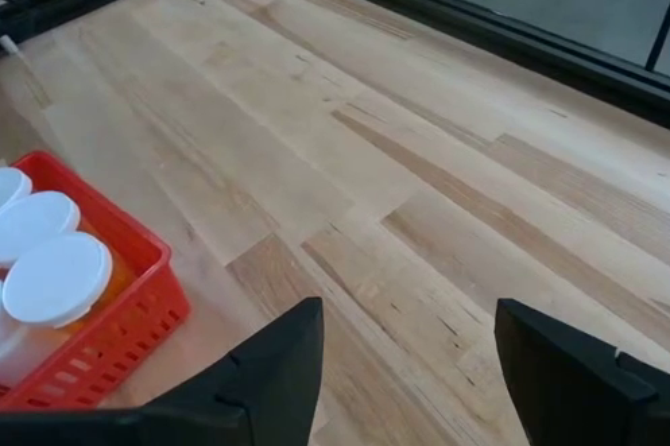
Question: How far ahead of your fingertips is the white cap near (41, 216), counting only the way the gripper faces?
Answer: ~4.5 inches

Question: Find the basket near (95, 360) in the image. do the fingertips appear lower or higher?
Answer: higher

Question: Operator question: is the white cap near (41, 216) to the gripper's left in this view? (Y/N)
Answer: Y

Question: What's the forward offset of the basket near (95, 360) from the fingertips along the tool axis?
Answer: ~2.9 inches

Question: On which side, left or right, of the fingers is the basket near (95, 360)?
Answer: left

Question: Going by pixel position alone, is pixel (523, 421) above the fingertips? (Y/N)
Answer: N

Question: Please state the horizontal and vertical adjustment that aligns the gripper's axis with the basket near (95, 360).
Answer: 5.6 inches to the left, then 2.7 inches down

